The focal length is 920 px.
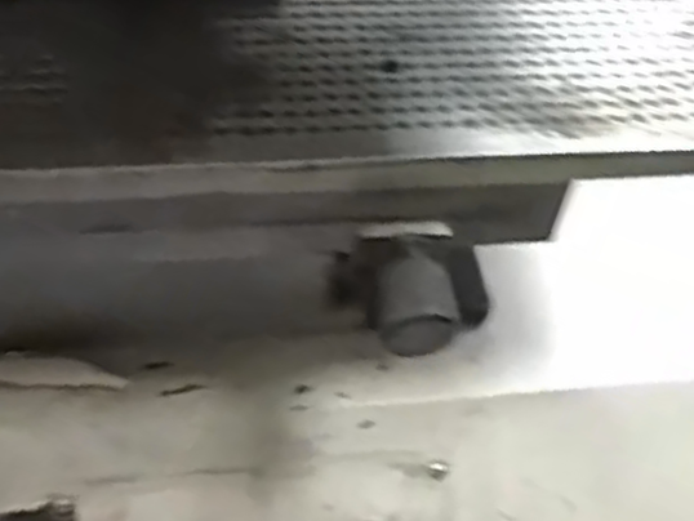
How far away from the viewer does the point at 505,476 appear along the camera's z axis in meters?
0.553

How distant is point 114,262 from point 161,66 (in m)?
0.102

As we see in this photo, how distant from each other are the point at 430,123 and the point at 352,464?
223mm

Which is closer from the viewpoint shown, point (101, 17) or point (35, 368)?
point (101, 17)

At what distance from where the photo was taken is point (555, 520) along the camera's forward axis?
0.562m

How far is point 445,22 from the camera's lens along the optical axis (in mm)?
462

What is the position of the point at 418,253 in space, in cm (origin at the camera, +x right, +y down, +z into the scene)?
(3.2, -0.4, 41.2)

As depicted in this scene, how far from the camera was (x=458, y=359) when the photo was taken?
1.852 feet

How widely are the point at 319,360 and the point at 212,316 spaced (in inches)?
2.69

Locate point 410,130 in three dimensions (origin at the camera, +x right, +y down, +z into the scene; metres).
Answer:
(0.029, -0.058, 0.409)

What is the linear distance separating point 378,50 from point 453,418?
22.7cm

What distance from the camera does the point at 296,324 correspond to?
0.537m

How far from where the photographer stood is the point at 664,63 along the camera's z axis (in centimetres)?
45.0

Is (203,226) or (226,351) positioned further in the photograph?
(226,351)

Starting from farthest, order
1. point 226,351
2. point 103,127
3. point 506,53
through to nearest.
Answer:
1. point 226,351
2. point 506,53
3. point 103,127

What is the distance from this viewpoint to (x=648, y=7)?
47.8 centimetres

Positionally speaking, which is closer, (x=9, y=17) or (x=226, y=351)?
(x=9, y=17)

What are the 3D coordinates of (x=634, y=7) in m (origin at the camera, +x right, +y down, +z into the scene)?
(0.151, -0.134, 0.478)

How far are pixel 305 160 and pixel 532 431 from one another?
0.818 feet

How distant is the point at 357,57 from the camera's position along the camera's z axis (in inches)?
17.12

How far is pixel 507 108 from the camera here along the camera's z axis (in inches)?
16.49

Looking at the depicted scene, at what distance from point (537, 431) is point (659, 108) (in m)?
0.214

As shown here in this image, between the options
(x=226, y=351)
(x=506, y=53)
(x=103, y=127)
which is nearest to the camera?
(x=103, y=127)
